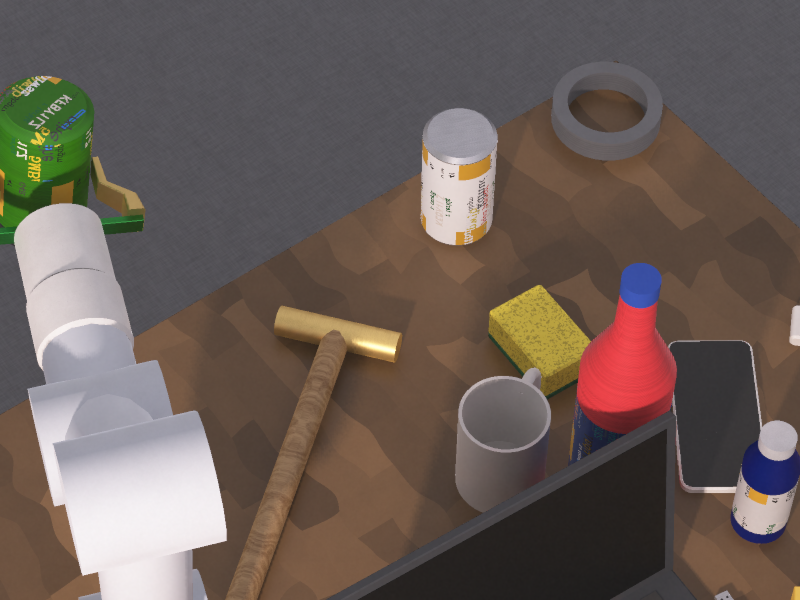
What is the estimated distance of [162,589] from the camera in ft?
4.994

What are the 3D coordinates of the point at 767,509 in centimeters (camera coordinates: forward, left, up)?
(194.2, -30.0, -17.1)

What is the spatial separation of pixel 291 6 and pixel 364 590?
5.495 feet

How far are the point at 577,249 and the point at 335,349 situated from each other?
0.256 metres

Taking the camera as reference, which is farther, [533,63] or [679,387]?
[533,63]

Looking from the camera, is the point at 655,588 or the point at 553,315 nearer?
the point at 655,588

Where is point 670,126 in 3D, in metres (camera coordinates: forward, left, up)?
(2.263, -0.257, 0.165)

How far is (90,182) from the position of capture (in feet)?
10.128

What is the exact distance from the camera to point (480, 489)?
1975 millimetres

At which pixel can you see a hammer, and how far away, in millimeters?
(303,428), 2020 millimeters

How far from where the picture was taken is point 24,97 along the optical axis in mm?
1712

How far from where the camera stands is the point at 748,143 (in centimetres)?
313.7

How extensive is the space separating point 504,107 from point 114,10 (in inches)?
22.05

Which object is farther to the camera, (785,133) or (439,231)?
(785,133)

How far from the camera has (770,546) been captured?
6.507 ft

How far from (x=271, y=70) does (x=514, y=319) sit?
1209 mm

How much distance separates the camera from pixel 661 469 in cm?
185.3

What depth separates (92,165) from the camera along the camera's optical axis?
5.761 ft
